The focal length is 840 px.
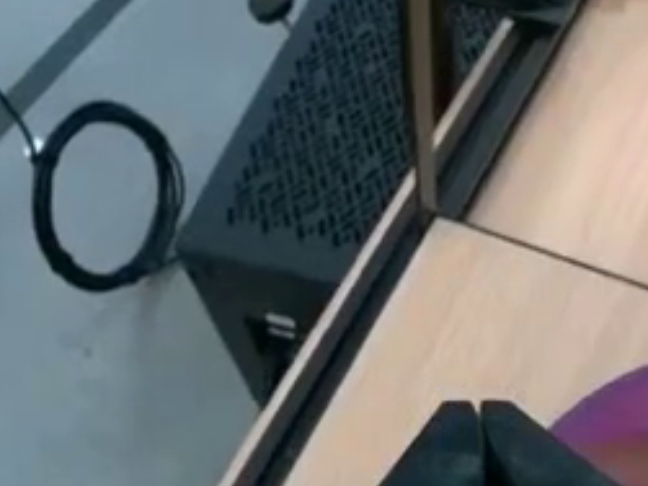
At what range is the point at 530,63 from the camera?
0.344m

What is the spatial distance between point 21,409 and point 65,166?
1.454 ft

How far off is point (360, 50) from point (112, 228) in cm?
76.8

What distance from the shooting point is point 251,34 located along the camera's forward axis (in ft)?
5.525

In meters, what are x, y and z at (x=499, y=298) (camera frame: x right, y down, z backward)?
(0.052, 0.016, -0.242)

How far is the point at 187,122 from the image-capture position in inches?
61.99

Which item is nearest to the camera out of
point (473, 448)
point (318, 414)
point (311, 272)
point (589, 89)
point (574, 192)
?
point (473, 448)

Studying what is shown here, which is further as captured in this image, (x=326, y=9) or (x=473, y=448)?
(x=326, y=9)

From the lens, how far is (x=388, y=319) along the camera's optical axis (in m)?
0.243

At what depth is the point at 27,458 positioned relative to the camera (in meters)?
1.244

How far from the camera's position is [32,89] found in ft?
5.508

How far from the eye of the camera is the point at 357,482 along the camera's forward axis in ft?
0.715

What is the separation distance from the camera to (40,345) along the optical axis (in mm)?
1355

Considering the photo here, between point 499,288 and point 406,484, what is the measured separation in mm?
172

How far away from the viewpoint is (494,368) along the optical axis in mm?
230

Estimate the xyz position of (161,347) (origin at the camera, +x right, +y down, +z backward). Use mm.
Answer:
(-248, 164, -1321)

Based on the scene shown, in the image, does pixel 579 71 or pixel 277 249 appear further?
pixel 277 249

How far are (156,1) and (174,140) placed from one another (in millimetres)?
389

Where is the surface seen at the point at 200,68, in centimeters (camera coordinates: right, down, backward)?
(-23.0, -32.8, -165.1)

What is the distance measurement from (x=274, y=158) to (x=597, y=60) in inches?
15.93

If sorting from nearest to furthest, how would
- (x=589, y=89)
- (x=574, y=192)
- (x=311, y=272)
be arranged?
(x=574, y=192)
(x=589, y=89)
(x=311, y=272)

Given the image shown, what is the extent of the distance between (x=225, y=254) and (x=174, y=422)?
25.04 inches
